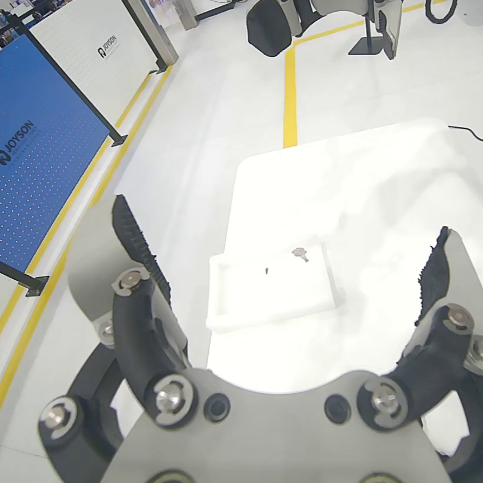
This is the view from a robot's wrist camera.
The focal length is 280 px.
depth of the shallow white foam tray at (x=245, y=296) (m):
0.590
the shallow white foam tray at (x=245, y=296) longest dimension (m):
0.255
